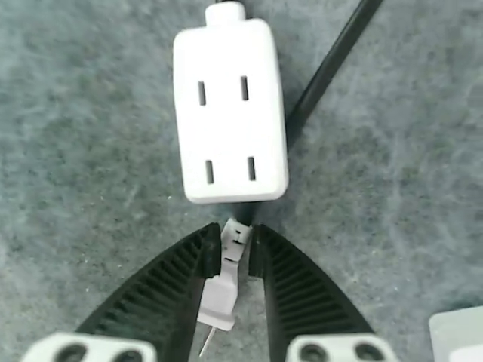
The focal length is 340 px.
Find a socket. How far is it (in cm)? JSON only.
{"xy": [230, 112], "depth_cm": 9.5}
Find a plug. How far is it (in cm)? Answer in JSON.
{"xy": [219, 289], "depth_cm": 12.6}
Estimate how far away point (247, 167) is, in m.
0.10
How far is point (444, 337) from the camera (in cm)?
11.9
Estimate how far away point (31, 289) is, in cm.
14.2
